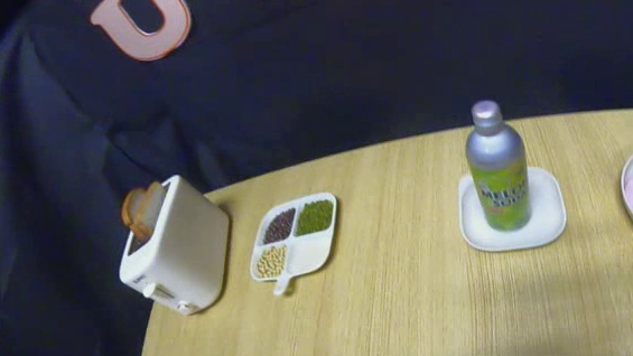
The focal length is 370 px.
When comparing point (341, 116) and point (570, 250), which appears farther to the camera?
point (341, 116)

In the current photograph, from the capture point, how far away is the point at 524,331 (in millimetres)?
298

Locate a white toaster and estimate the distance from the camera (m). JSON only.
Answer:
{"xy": [177, 245], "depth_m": 0.555}

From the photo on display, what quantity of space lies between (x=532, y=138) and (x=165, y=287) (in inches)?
24.73

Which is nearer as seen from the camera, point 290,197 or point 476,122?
point 476,122

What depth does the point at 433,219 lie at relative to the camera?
18.90 inches

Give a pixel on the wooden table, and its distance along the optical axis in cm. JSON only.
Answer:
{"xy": [519, 325], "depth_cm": 30.7}

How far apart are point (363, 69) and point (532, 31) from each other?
0.303 metres

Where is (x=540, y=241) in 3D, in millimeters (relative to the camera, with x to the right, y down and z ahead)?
(257, 78, 361)

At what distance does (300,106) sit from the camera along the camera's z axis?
2.575 ft

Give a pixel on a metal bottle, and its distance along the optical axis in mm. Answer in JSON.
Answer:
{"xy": [497, 166], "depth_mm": 321}

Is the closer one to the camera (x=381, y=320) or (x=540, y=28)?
(x=381, y=320)

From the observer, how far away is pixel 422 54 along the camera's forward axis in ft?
1.947

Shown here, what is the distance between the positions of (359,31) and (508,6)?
0.245 metres

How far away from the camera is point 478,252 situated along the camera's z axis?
1.321 ft

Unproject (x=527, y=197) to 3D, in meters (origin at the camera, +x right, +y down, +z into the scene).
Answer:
(0.227, 0.018, 0.354)

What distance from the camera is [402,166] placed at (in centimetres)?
59.8

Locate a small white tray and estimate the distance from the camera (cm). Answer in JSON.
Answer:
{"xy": [543, 221], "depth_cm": 38.1}

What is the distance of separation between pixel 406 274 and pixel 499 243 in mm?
126

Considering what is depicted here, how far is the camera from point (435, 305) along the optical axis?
382 millimetres

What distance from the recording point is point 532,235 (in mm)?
376
